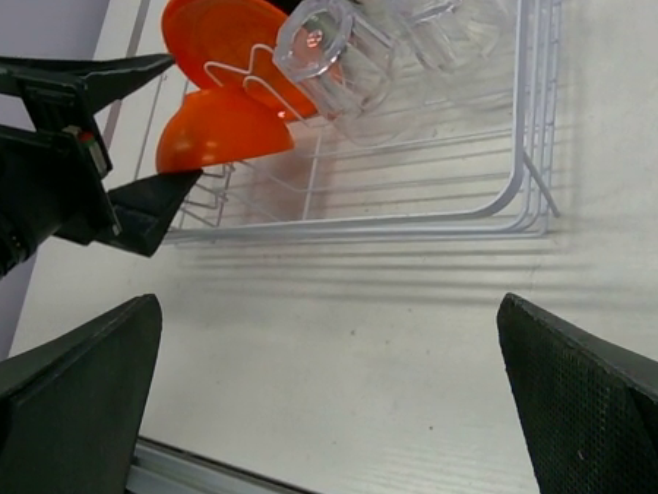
Assuming x increases rightward, does the dish rack seen at (470, 173) have a larger x-coordinate than the image's centre pixel?
Answer:
yes
If the orange plate seen at (212, 22) were nudged toward the picture's centre line, which way would it travel, left or right?
Answer:
right
Imagine wiping the image blank with a sideways stroke beginning at the left border. Does the dish rack seen at (470, 173) vanish ahead of the centre point?
Answer:
no
